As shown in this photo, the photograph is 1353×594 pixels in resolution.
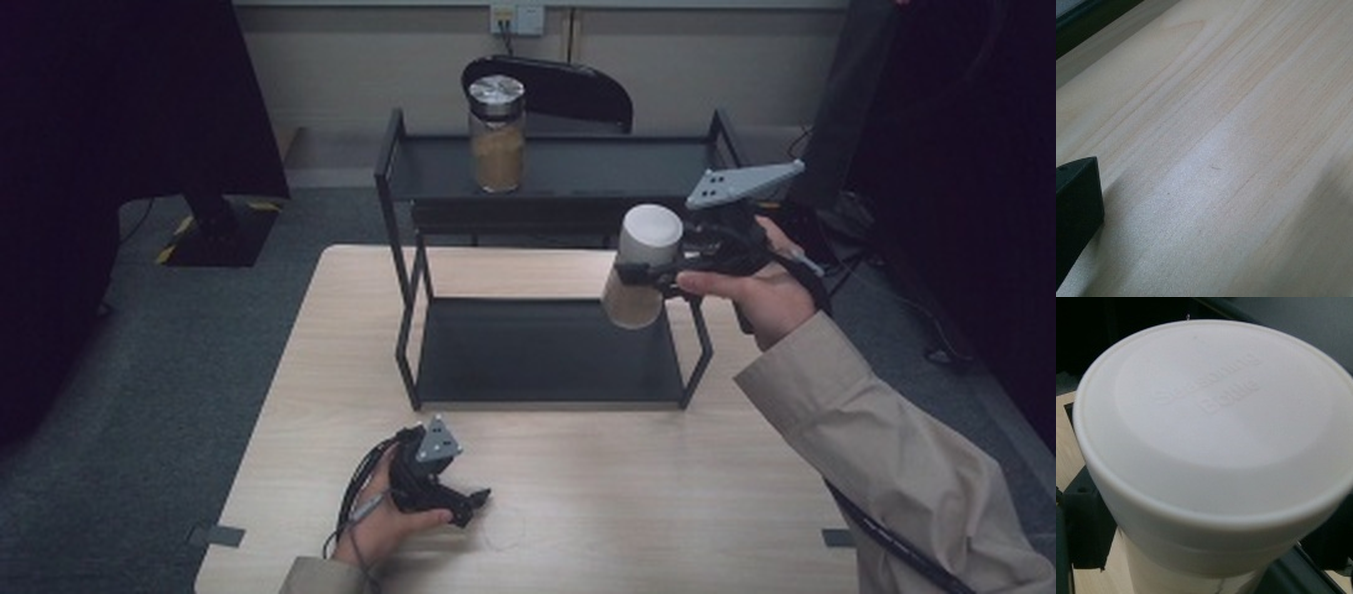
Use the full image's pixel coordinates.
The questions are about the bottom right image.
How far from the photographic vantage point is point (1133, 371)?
66 millimetres

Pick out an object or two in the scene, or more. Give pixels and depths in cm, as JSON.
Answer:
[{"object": "lid", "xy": [1224, 415], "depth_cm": 6.2}]

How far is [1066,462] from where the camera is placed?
1.446ft

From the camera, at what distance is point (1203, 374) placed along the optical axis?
2.71 inches

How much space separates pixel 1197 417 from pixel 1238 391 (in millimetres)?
13

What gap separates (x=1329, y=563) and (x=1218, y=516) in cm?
5.0

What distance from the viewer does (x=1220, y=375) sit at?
0.07 meters

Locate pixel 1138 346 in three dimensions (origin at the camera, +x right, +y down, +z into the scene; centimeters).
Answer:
(-1.8, -2.7, 7.2)

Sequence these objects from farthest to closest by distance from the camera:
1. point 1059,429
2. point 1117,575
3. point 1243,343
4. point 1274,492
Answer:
point 1059,429, point 1117,575, point 1243,343, point 1274,492

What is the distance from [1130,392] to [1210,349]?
27 millimetres

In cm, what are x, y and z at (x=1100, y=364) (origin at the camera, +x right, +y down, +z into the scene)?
(-2.7, -2.1, 6.6)

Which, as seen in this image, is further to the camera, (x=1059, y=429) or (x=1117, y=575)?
(x=1059, y=429)

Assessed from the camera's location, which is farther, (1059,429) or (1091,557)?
(1059,429)

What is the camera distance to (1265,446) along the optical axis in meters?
0.06

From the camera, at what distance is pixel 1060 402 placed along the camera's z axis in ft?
1.76

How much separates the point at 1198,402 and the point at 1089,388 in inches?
1.03

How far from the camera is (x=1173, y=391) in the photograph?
64mm

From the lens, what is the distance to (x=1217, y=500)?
0.165ft
